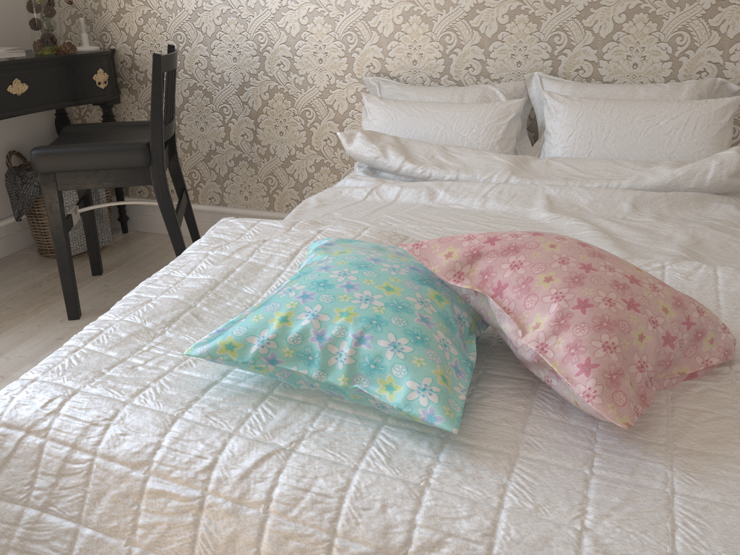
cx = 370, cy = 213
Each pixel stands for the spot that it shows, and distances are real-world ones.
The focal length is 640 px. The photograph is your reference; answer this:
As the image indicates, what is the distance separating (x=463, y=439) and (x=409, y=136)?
1379mm

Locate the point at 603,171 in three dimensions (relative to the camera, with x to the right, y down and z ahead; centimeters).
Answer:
(63, -11, 174)

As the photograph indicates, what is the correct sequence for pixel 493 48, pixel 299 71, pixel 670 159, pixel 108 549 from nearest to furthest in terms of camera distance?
pixel 108 549 < pixel 670 159 < pixel 493 48 < pixel 299 71

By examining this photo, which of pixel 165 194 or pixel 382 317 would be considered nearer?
pixel 382 317

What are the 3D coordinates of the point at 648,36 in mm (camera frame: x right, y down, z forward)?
(893, -567, 2044)

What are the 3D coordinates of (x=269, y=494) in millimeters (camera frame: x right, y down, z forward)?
(-111, 312, 708)

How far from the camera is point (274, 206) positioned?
2695 millimetres

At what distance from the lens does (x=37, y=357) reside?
1.91 m

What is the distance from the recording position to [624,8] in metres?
2.04

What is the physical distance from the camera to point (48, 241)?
8.62 feet

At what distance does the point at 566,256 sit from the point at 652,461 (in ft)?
0.88

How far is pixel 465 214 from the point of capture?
1.61m

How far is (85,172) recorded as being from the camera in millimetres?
1989

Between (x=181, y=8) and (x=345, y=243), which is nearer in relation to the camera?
(x=345, y=243)

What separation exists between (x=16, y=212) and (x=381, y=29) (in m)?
1.58

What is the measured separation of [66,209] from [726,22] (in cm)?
244

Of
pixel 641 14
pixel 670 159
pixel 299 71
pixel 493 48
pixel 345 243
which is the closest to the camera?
pixel 345 243

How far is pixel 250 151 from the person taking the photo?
8.70ft

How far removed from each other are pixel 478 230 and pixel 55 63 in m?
1.78

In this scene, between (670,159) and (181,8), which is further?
(181,8)

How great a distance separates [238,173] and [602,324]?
6.98ft

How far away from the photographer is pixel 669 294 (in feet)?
2.86

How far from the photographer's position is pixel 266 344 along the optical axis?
2.69 feet
